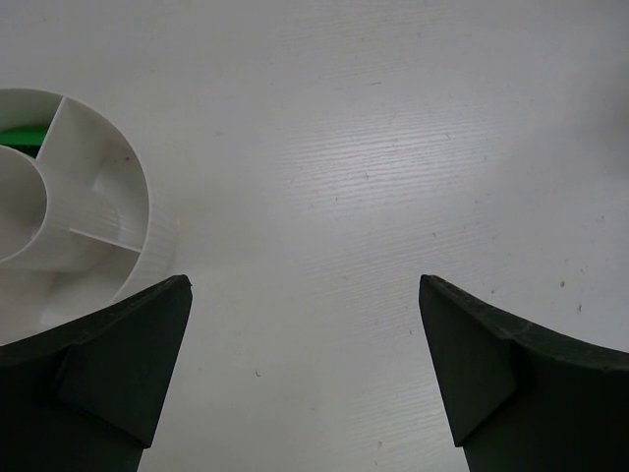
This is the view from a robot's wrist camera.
Must the jaws be moved left so they line up with the round white container @ x=128, y=211? Return a boolean. true
Q: how far are the fingertips from the green lego @ x=22, y=138 (cm)? 22.8
Does the TCP fall short of the round white container @ x=128, y=211 after 5.2 centimetres along its heading? Return a boolean. true
